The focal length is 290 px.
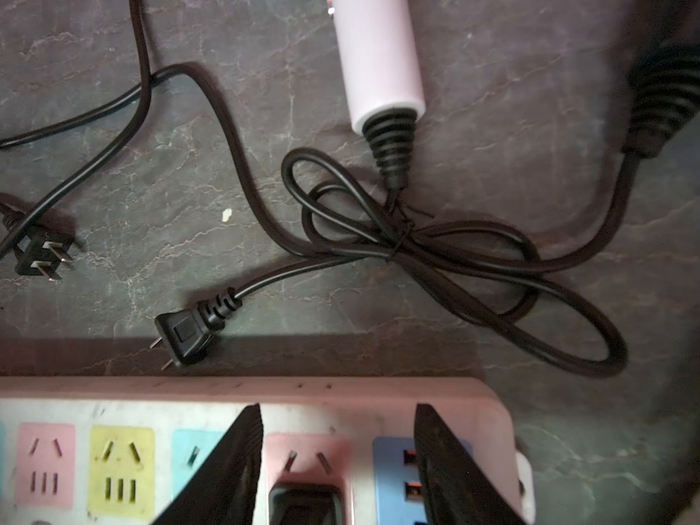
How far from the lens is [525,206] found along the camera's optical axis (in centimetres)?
13.5

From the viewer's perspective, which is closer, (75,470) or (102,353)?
(75,470)

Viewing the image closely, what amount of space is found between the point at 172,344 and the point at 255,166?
9.5 centimetres

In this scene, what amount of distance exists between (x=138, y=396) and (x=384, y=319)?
11.4 cm

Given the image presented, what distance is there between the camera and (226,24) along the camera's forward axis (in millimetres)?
170

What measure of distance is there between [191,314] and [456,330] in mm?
125

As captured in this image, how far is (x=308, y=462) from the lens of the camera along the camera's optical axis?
11.2 centimetres

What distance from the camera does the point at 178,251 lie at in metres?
0.163

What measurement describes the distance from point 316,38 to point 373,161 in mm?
75

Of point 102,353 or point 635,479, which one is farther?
point 102,353

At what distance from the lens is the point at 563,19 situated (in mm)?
139

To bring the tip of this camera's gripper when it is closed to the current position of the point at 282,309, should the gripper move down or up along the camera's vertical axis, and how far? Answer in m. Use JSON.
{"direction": "up", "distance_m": 0.027}

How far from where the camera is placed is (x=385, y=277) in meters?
0.143

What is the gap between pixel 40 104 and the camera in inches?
7.47

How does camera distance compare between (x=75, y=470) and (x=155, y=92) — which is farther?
(x=155, y=92)

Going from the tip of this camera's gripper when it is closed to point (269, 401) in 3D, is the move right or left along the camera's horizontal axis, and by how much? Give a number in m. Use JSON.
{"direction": "left", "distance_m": 0.029}

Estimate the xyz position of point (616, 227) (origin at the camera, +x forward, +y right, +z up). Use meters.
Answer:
(0.119, 0.104, 0.013)

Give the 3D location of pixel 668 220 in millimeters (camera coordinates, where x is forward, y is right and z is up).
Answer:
(126, 130, 16)

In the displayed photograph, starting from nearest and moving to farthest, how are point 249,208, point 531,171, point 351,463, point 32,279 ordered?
point 351,463, point 531,171, point 249,208, point 32,279

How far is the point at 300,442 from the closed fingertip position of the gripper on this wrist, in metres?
0.028

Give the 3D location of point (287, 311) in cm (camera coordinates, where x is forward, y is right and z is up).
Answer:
(14.9, -3.2, -2.3)

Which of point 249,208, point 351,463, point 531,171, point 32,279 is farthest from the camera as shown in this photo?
point 32,279

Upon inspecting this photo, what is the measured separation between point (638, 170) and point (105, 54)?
11.88 inches

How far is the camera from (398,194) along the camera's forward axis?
0.133m

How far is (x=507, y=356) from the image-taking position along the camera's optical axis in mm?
132

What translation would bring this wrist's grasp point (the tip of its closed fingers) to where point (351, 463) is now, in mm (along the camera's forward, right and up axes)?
(13, 4, -20)

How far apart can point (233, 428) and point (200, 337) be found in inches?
2.79
